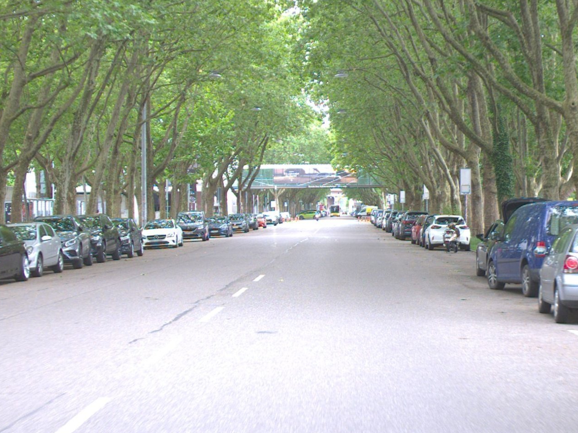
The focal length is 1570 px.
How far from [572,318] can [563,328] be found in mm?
702

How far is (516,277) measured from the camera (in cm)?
3155

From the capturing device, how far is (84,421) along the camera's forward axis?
11494 mm

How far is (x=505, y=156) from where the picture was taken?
63.8 m

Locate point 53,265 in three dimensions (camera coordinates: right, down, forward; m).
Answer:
(-6.11, 1.26, 41.07)

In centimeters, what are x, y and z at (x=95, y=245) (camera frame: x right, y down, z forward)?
(-569, 85, 4641)

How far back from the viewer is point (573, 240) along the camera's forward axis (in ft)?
78.8

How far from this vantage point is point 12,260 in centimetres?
3601

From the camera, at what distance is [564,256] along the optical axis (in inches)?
973

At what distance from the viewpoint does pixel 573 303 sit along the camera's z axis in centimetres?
2238

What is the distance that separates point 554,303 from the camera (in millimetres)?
25124

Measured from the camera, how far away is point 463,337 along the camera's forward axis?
787 inches

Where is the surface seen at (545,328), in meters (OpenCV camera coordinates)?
(3.55, 1.54, 21.66)

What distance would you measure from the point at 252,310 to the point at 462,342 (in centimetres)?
641
